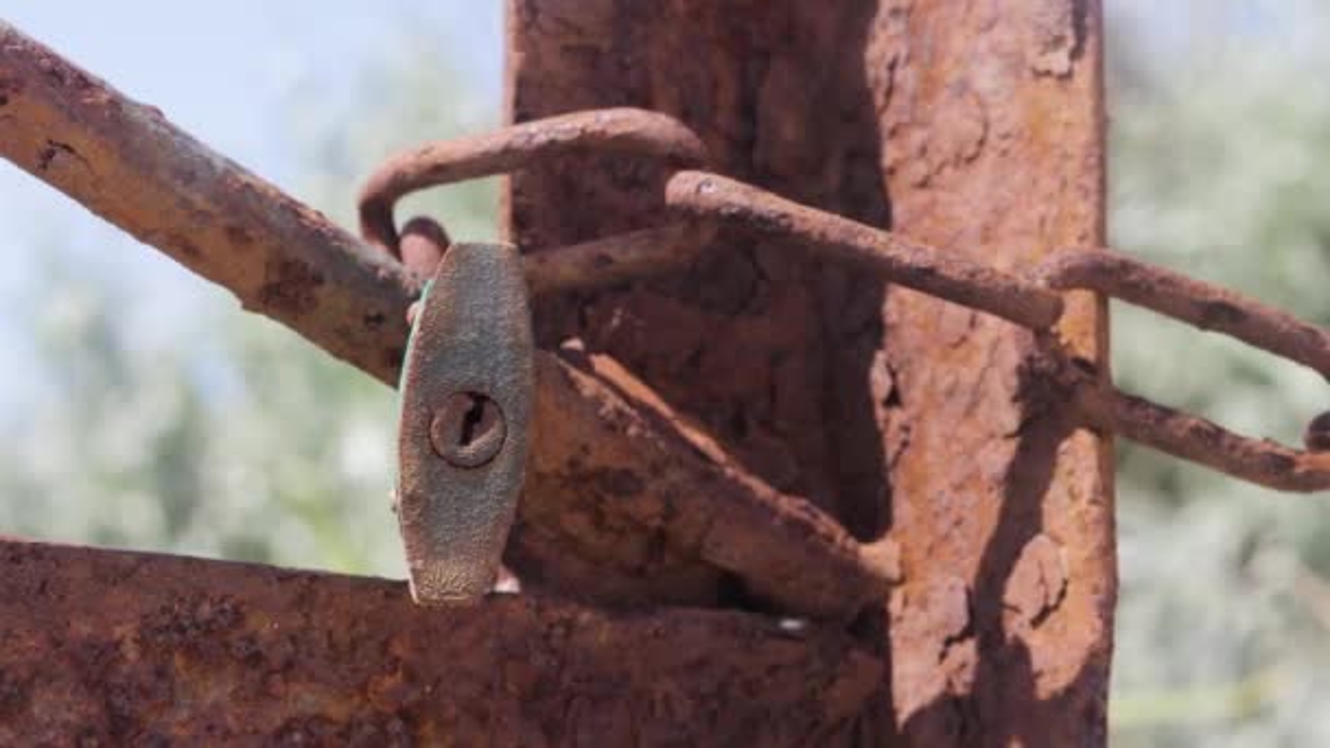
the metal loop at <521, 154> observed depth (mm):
316
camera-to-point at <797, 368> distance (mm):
360
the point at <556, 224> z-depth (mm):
345
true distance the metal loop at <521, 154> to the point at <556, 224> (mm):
29
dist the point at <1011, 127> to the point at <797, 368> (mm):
40
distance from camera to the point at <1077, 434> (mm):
336
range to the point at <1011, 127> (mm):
351
